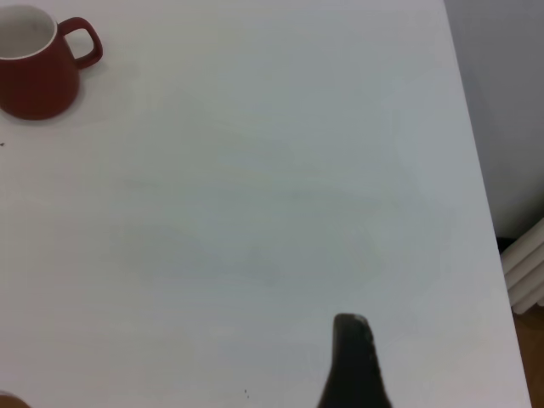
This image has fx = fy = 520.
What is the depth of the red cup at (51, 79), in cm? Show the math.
Real size ≈ 10.2 cm
Edge pixels: (51, 17), (51, 116)
Size in pixels = 116 - 17 = 99 px
Distance = focal length * real size / size in pixels = 520 * 10.2 / 99 = 53.6 cm
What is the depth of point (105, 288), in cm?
47.6
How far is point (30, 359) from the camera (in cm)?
44.0
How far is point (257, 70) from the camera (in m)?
0.628
